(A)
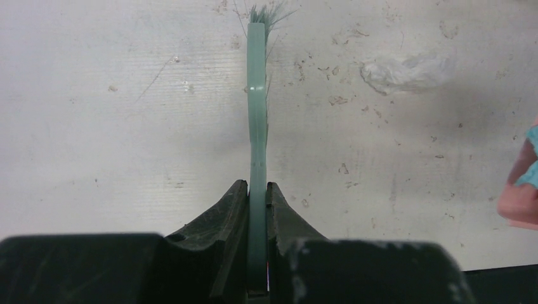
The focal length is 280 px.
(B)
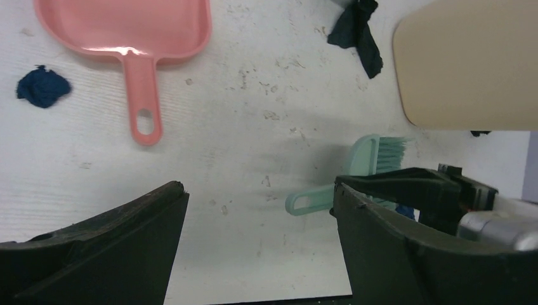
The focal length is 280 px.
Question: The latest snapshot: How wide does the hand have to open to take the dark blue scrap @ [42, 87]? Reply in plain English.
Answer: Just about 3.3 cm.

